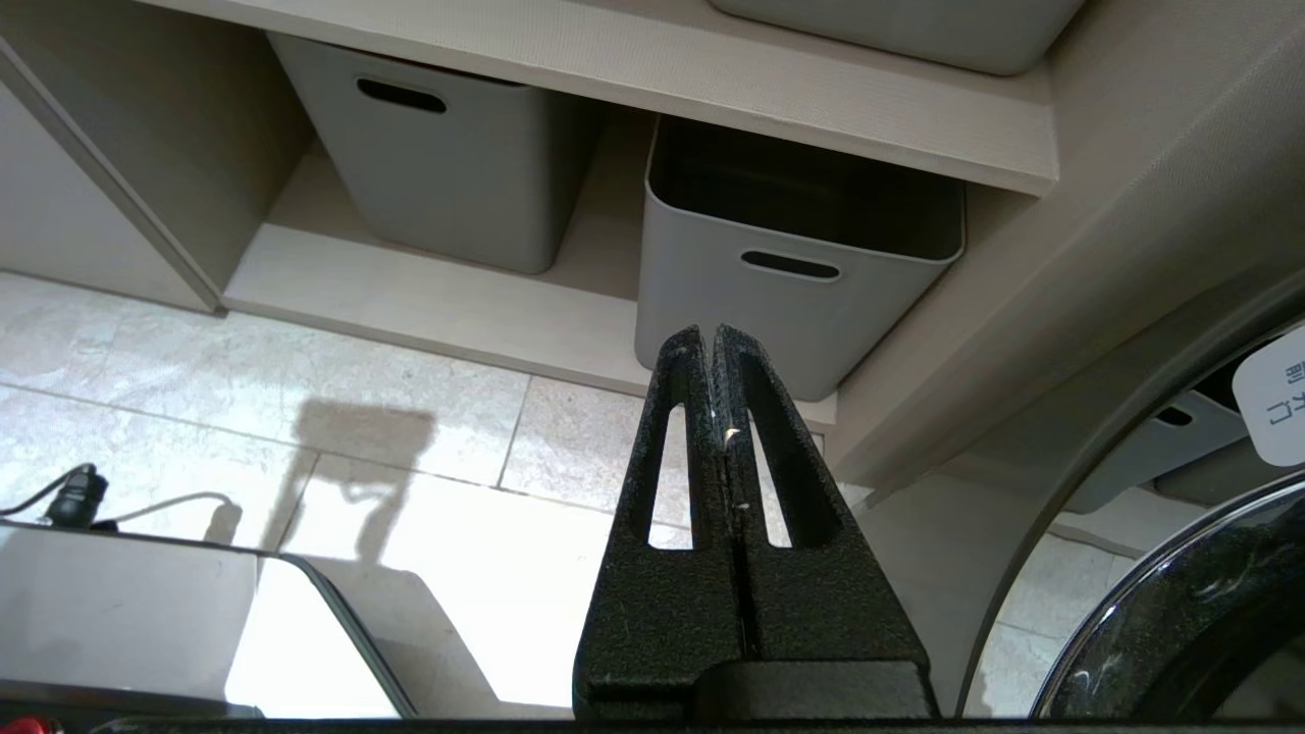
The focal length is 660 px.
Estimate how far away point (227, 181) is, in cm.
71.3
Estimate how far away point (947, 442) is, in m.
0.621
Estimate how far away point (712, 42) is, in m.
0.420
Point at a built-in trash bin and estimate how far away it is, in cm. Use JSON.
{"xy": [849, 212], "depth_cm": 75.7}
